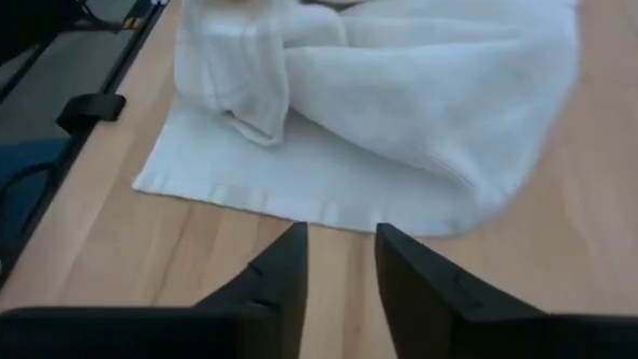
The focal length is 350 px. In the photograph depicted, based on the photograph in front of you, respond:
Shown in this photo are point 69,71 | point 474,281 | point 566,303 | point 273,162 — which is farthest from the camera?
point 69,71

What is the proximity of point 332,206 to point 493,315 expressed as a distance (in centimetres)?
15.9

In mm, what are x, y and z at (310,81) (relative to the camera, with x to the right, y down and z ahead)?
(-5, -58, 204)

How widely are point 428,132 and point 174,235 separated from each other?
0.544 ft

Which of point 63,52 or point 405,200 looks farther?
point 63,52

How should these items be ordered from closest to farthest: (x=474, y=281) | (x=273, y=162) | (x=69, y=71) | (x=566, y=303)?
(x=474, y=281) → (x=566, y=303) → (x=273, y=162) → (x=69, y=71)

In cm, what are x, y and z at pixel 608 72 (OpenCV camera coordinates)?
(19.5, -7.2, 23.7)

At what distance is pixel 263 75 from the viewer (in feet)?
0.674

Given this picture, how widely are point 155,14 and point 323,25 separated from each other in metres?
0.232

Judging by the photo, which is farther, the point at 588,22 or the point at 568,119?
the point at 588,22

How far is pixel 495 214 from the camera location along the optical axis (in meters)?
0.197

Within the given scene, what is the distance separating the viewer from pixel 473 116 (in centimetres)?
18.6

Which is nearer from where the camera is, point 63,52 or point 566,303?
point 566,303

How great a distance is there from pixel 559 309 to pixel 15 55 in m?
2.492

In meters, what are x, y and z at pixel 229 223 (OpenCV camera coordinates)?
(-0.057, 0.028, 0.220)

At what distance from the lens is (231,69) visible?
0.210m

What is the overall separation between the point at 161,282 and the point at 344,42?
19.1 centimetres

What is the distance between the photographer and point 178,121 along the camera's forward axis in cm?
27.2

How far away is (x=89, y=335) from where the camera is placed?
3.5 centimetres

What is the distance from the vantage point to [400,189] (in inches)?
8.39

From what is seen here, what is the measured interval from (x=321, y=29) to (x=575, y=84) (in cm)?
17.4

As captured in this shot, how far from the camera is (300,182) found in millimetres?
227

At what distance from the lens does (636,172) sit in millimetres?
198
